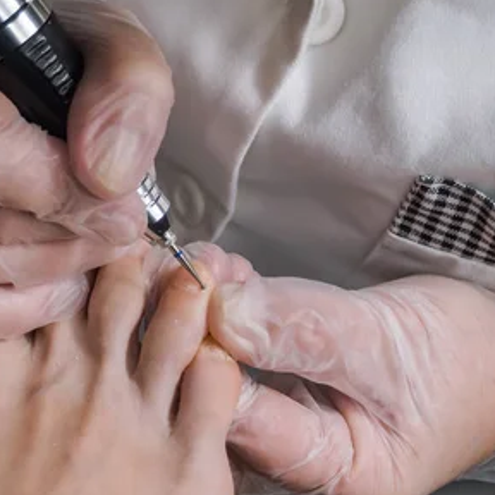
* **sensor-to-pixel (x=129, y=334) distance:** 38.7 cm
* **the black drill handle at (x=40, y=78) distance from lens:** 34.6 cm
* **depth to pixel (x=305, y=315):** 37.6 cm
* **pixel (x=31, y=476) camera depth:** 37.3 cm
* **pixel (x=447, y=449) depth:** 39.6 cm
